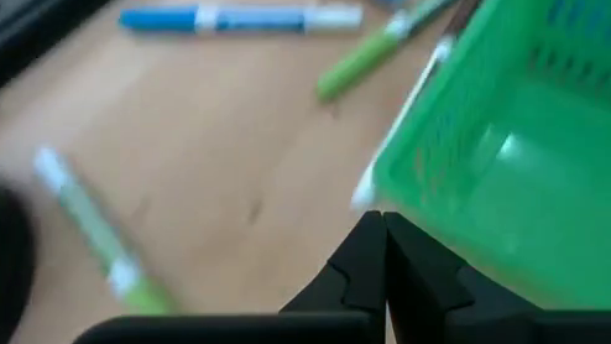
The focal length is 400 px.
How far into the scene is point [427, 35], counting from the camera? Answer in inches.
7.7 inches.
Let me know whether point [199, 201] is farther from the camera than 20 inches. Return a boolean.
False
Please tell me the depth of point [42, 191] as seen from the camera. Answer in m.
0.197 meters.
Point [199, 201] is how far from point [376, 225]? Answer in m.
0.105 meters.
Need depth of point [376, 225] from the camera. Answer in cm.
9.5 centimeters.
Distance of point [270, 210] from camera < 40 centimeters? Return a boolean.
True
